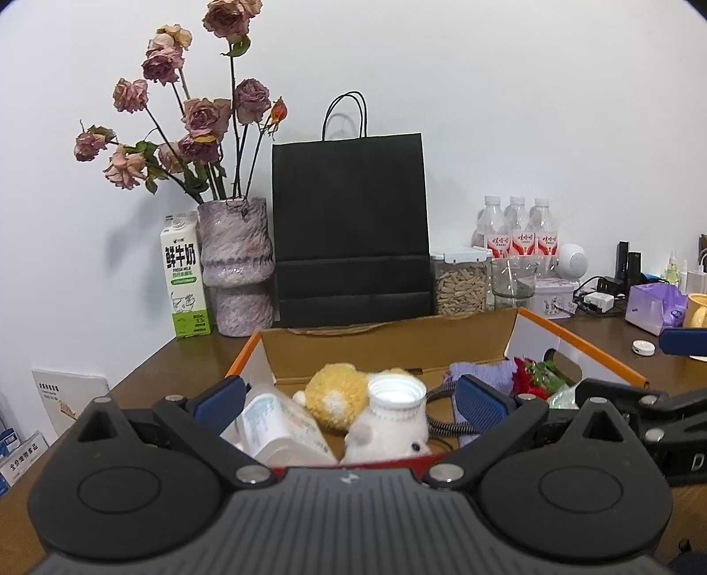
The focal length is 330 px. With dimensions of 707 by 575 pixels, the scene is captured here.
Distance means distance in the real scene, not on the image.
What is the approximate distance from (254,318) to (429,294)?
0.31m

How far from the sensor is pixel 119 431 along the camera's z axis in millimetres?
65

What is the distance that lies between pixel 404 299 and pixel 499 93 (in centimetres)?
50.5

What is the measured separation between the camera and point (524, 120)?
0.58 meters

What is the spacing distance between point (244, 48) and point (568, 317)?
0.70 m

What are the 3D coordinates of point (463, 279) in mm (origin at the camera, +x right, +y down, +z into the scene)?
(194, -29, 549)

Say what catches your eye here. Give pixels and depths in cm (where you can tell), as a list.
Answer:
- clear bottle (279, 426)
- black bag (351, 230): 53.0 cm
- milk carton (183, 274): 55.7 cm
- yellow plush (338, 393): 26.4 cm
- box (389, 345): 38.8 cm

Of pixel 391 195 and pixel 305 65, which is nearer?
pixel 391 195

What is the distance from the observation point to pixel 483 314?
1.270 feet

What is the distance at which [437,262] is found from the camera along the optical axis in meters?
0.54

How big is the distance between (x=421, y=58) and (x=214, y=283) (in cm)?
61.2

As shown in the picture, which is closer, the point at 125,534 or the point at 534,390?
the point at 125,534

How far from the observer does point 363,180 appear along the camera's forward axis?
514 millimetres

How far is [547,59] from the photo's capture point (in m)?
0.54

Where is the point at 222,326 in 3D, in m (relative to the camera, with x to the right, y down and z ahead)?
(-0.236, 0.056, 0.574)

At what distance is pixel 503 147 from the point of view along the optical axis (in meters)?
0.60

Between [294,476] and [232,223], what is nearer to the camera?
[294,476]

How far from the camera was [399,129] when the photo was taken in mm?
593
